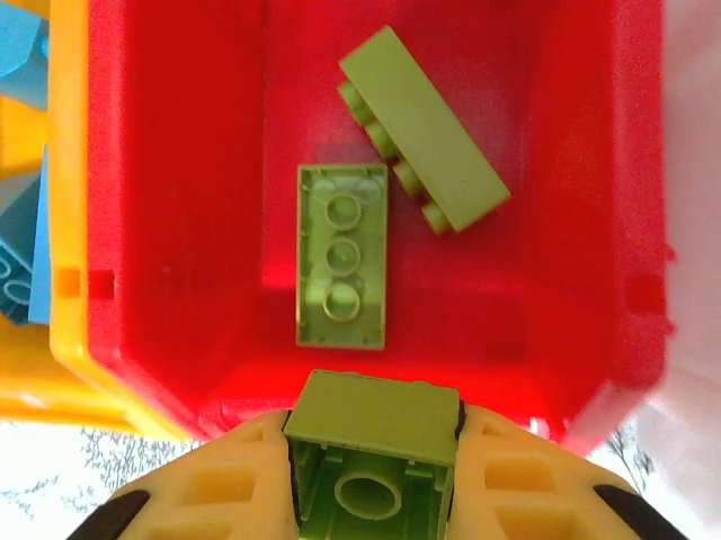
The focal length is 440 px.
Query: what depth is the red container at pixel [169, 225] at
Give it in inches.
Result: 4.5 inches
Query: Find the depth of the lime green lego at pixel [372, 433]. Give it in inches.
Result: 3.0 inches
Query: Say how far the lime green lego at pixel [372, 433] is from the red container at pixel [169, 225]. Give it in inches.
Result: 3.0 inches
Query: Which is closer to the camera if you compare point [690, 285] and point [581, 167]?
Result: point [581, 167]
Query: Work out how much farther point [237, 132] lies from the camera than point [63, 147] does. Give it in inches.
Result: 2.0 inches
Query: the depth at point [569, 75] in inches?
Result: 4.3 inches
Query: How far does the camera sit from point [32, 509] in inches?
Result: 7.7 inches
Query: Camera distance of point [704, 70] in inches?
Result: 5.8 inches
